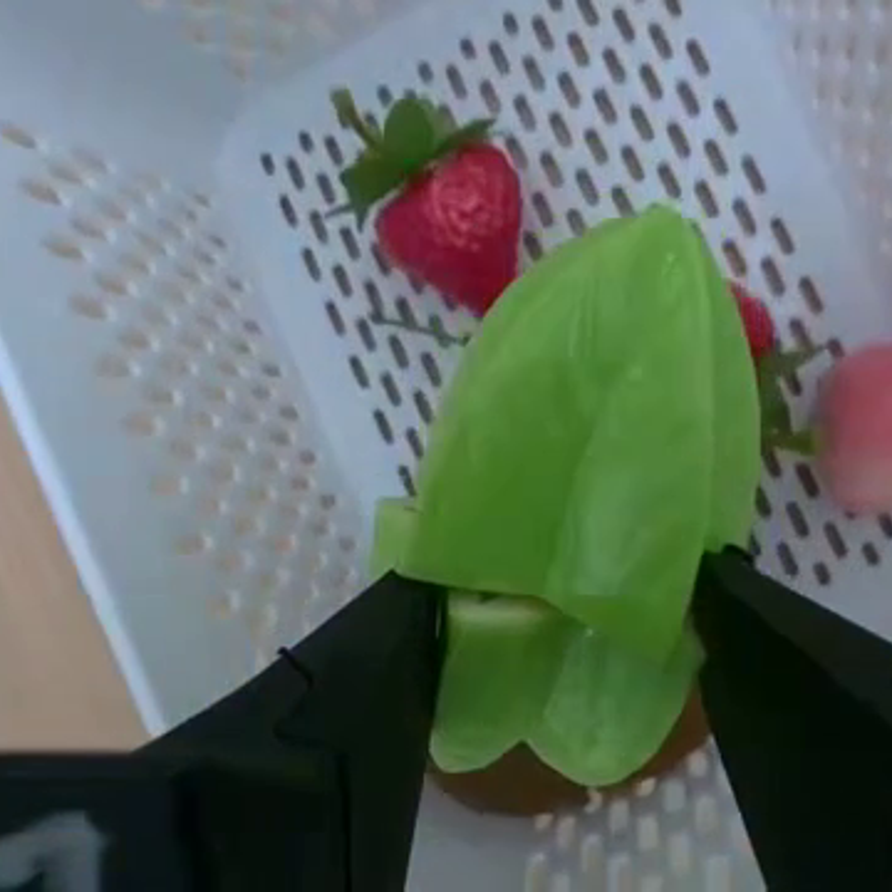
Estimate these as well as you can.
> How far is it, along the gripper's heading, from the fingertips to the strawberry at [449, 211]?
6.9 cm
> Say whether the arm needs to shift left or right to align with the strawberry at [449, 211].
left
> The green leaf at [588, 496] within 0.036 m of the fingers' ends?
yes
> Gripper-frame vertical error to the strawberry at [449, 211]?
up by 4.4 cm
